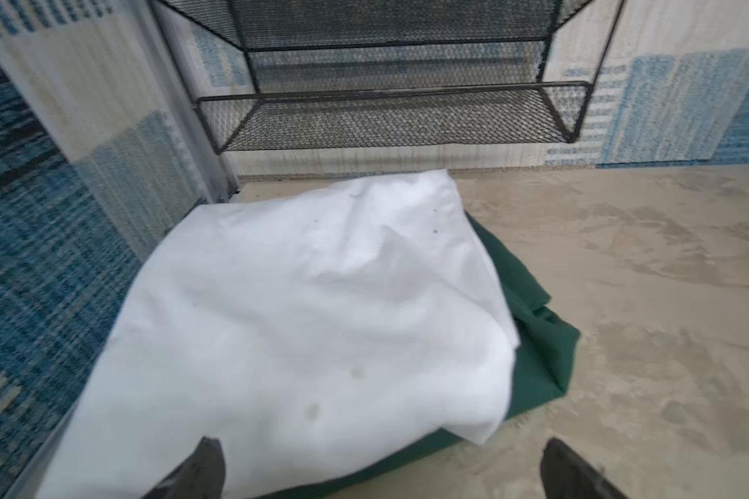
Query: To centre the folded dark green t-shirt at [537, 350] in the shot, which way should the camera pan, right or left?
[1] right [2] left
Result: 1
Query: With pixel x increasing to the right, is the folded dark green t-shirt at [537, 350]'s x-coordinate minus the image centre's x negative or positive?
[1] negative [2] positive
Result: 2
